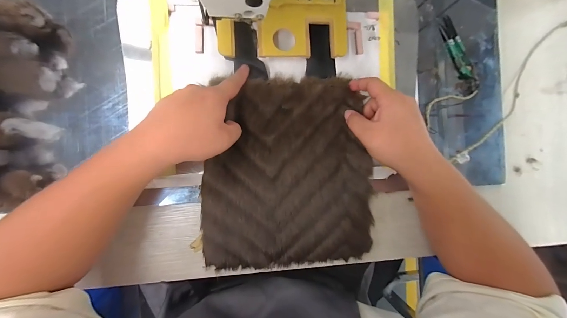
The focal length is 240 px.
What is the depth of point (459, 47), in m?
0.387
